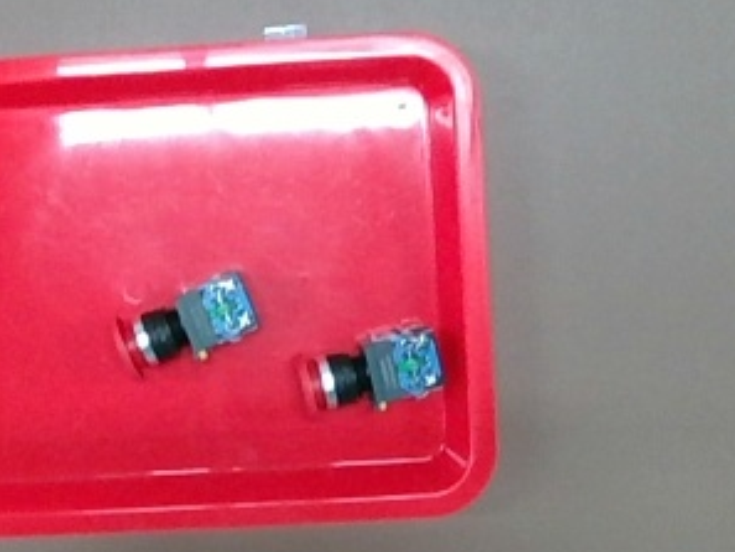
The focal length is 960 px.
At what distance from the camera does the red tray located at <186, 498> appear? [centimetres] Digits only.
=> 53
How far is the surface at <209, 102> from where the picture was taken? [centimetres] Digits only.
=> 54
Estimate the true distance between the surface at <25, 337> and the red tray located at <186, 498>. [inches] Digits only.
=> 5
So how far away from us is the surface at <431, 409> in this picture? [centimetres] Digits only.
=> 56
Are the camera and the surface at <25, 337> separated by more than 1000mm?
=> no
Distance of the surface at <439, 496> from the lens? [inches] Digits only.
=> 21
